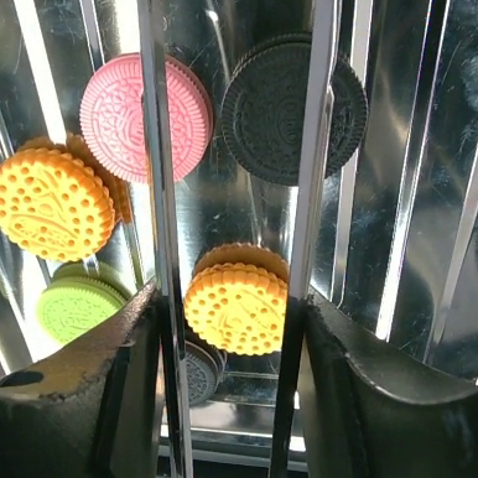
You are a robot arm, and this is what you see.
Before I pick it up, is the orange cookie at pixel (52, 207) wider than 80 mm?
nope
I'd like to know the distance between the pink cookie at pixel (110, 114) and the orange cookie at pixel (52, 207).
about 45 mm
